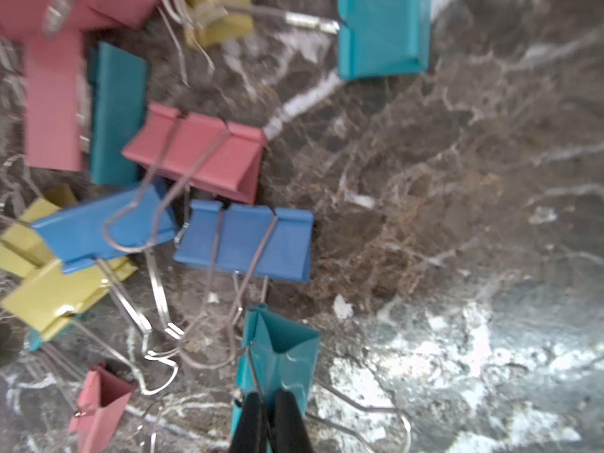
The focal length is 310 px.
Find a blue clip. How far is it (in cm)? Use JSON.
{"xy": [285, 263], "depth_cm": 11.4}
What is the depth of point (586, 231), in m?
0.095
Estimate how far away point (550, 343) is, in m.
0.104
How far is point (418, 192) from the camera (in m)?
0.108
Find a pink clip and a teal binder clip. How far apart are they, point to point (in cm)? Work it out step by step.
Pink clip: pixel (107, 392), depth ≈ 17.5 cm
Teal binder clip: pixel (117, 71), depth ≈ 12.4 cm
Offset in the image plane ≈ 14.6 cm
Depth offset = 17.5 - 12.4 = 5.1 cm
Total distance = sqrt(offset in the image plane^2 + depth offset^2) = sqrt(14.6^2 + 5.1^2) = 15.5 cm
